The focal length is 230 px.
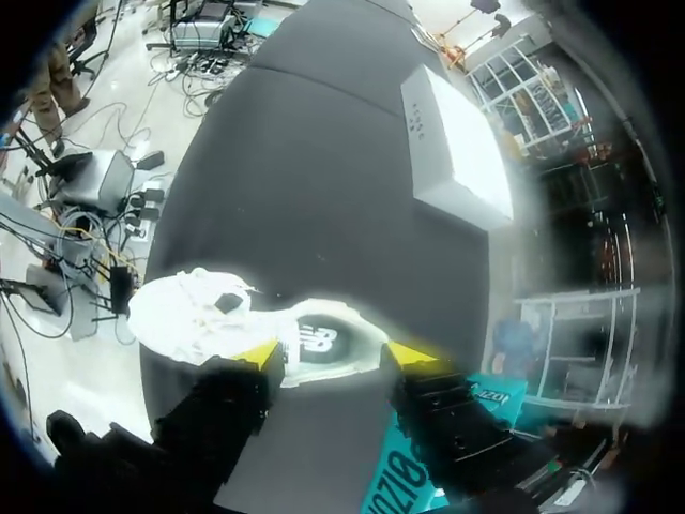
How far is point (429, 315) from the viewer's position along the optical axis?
0.390 m

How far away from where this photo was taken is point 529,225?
2604 millimetres

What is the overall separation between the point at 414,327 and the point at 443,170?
28.1cm

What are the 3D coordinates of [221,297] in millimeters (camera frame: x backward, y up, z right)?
(-200, -37, -113)

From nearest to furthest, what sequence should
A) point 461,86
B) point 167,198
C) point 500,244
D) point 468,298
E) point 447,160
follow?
point 167,198 → point 447,160 → point 468,298 → point 500,244 → point 461,86

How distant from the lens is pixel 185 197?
0.248 metres

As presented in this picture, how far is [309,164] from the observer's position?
32.9 cm

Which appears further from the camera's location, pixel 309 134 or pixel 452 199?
pixel 452 199

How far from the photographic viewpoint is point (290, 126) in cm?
32.4

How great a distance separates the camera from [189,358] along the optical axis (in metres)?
0.166

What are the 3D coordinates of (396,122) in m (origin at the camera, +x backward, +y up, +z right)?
(-0.431, 0.310, 0.137)

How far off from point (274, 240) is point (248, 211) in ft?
0.175

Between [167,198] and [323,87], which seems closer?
[167,198]

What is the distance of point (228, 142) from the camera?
0.279 metres

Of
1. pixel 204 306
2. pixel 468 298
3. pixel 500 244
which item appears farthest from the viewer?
pixel 500 244

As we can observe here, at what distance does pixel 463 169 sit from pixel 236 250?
1.324 feet

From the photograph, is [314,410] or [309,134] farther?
[309,134]

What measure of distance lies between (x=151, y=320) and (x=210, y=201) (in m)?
0.169

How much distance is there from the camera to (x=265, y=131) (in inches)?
12.04

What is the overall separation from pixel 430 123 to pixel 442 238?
0.242 meters

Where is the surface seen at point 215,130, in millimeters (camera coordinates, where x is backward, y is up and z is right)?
(-272, 200, -186)

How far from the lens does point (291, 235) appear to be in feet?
0.998

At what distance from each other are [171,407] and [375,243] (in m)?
0.401
